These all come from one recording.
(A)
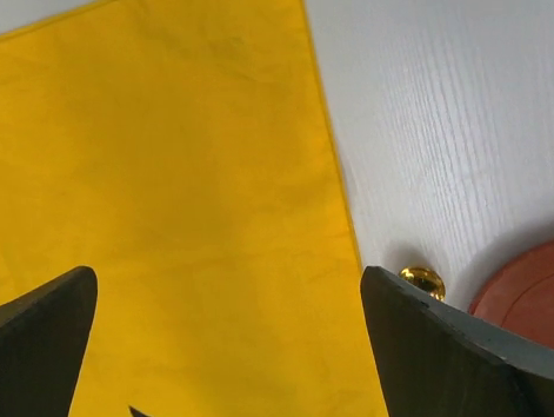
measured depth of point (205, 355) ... 37 cm
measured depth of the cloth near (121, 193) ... 33 cm
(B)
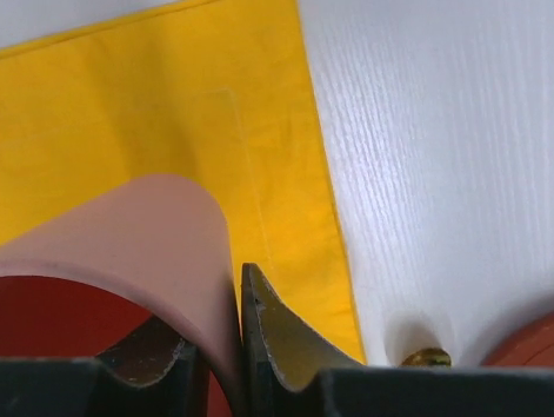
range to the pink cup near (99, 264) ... 9 cm
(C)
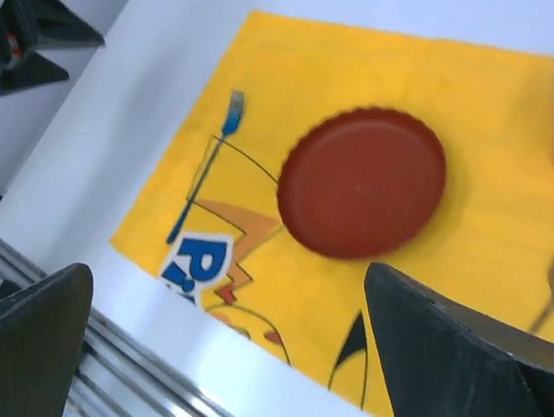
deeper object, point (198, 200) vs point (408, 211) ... point (198, 200)
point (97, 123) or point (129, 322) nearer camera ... point (129, 322)
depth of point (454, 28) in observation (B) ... 24 cm
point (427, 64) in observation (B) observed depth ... 24 cm
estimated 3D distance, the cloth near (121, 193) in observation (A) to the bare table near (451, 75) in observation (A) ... 24 cm
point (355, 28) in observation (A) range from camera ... 29 cm
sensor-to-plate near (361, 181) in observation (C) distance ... 49 cm
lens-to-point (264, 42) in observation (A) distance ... 29 cm
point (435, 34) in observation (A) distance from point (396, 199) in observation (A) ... 11 cm
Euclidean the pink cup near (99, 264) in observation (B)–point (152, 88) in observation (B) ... 16 cm
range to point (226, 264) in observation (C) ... 52 cm
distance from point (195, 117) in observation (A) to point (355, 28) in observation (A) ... 12 cm
